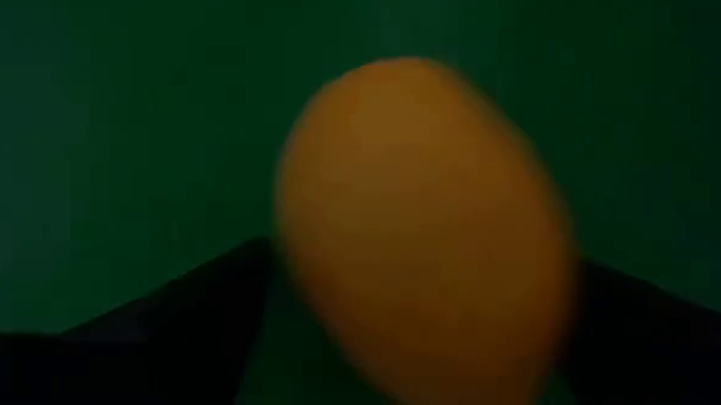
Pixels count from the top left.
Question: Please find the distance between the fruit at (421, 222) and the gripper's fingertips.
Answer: I'd put it at 39 millimeters.

